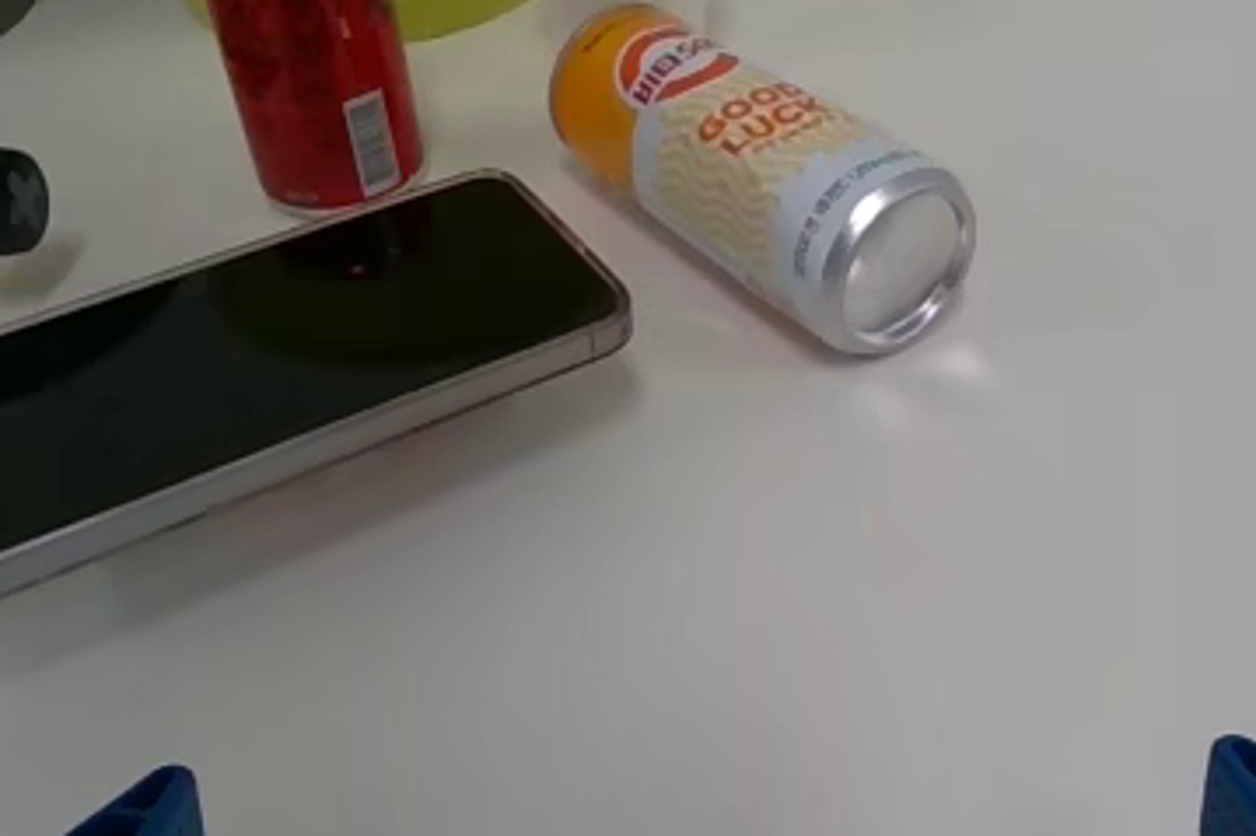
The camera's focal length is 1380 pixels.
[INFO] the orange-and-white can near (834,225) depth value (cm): 32.8
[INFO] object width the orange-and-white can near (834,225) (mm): 50
